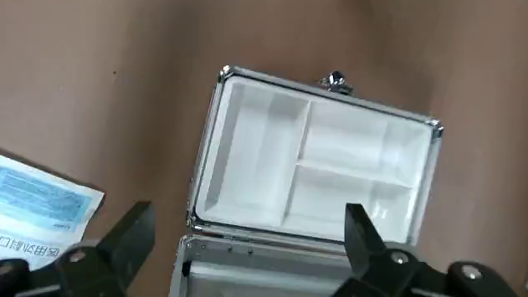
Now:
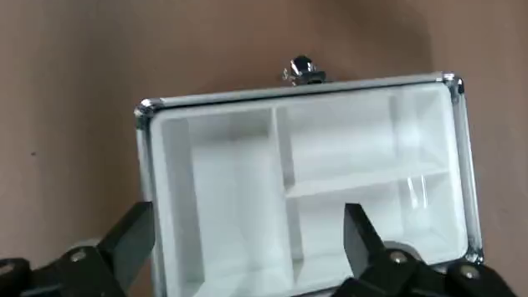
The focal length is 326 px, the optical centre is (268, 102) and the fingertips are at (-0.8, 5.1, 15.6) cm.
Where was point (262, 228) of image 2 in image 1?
[268, 182]
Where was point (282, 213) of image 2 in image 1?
[287, 177]
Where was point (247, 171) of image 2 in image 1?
[272, 138]
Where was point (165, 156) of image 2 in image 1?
[227, 106]
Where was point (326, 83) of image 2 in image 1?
[350, 96]
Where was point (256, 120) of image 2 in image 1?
[290, 105]
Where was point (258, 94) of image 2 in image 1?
[302, 87]
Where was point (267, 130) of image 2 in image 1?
[296, 115]
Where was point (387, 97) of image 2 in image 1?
[387, 121]
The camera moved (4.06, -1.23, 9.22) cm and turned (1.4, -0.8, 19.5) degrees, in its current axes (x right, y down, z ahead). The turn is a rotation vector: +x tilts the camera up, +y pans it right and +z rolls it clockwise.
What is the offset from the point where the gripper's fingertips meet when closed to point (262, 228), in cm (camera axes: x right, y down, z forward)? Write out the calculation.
Same point in image 1: (268, 182)
Lens distortion: small
Corrected for the turn = (268, 182) rotated by (-1.4, 0.8, -19.5) degrees = (301, 185)
Shift in y = 185 - 228 = -43 px
Pixels from centre = 185 - 102 = 83 px
Depth = (focal length * move down - pixels from centre * move ahead) / shift = (326 * (-1.23) - 83 * 9.22) / (-43) = (-400.98 - 765.26) / (-43) = -1166.24 / (-43) = 27.1 cm
Right of the camera = (x - centre x) * depth / focal length = (262 - 268) * 27.1 / 326 = -0.5 cm
Down from the camera = (y - centre y) * depth / focal length = (228 - 102) * 27.1 / 326 = 10.5 cm
From the fingertips = (right, down, depth) - fingertips = (-0.5, 10.5, 27.1) - (-0.8, 5.1, 15.6) = (0.3, 5.4, 11.5) cm
Would the fingertips close on that exact spot? no
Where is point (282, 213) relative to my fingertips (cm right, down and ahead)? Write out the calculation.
Same point in image 1: (287, 177)
Lens distortion: small
Corrected for the turn = (287, 177) rotated by (-1.4, 0.8, -19.5) degrees = (317, 174)
Shift in y = 174 - 213 = -39 px
Pixels from centre = 174 - 102 = 72 px
Depth = (focal length * move down - pixels from centre * move ahead) / shift = (326 * (-1.23) - 72 * 9.22) / (-39) = (-400.98 - 663.84) / (-39) = -1064.82 / (-39) = 27.3 cm
Right of the camera = (x - centre x) * depth / focal length = (282 - 268) * 27.3 / 326 = 1.2 cm
Down from the camera = (y - centre y) * depth / focal length = (213 - 102) * 27.3 / 326 = 9.3 cm
From the fingertips = (right, down, depth) - fingertips = (1.2, 9.3, 27.3) - (-0.8, 5.1, 15.6) = (2.0, 4.2, 11.7) cm
Would the fingertips close on that exact spot? no
